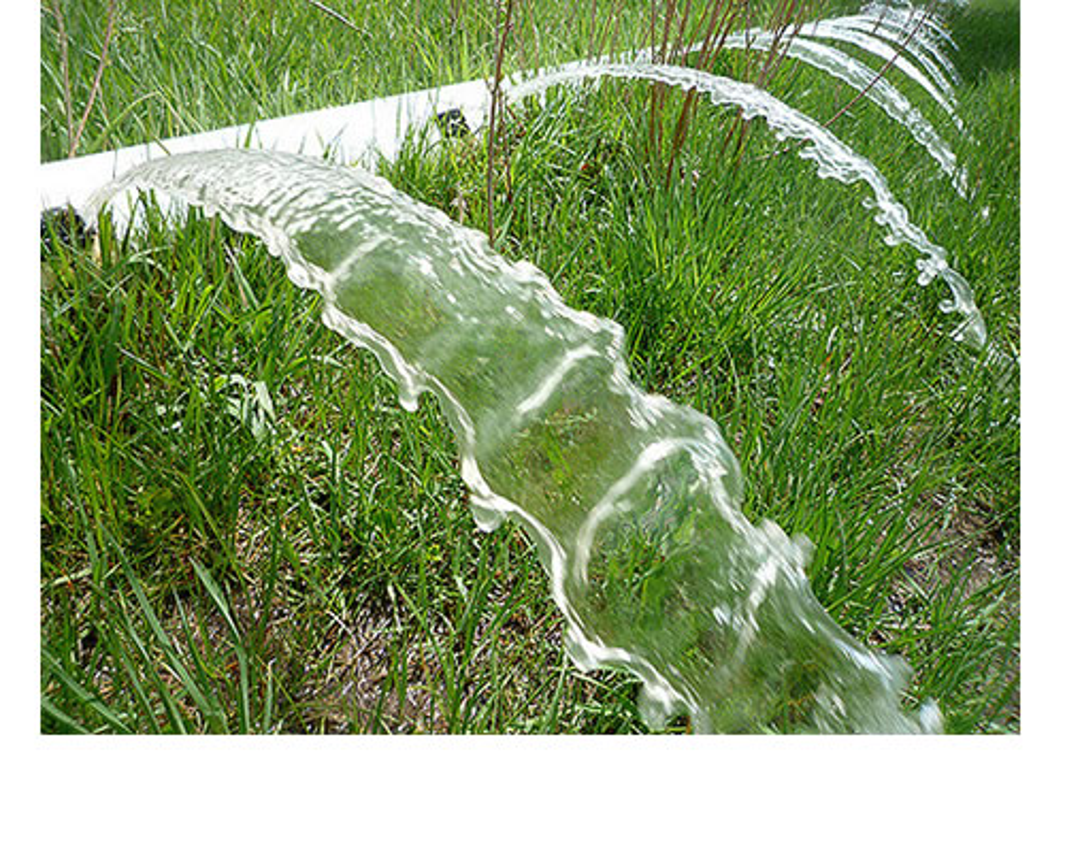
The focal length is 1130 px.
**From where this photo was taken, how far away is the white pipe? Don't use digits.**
two hundred eight centimetres

